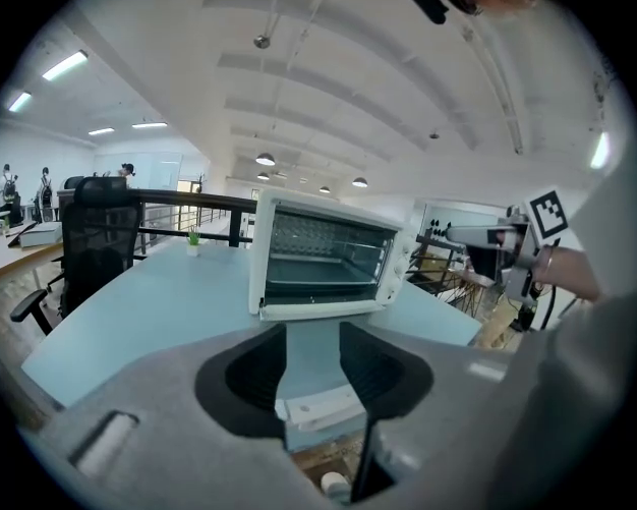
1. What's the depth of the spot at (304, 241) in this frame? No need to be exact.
22 inches
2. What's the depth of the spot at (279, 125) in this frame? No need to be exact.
143 inches
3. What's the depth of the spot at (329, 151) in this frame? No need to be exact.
193 inches
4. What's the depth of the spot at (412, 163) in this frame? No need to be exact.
160 inches
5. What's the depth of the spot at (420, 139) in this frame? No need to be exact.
124 inches
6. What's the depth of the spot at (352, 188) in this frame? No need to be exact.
235 inches
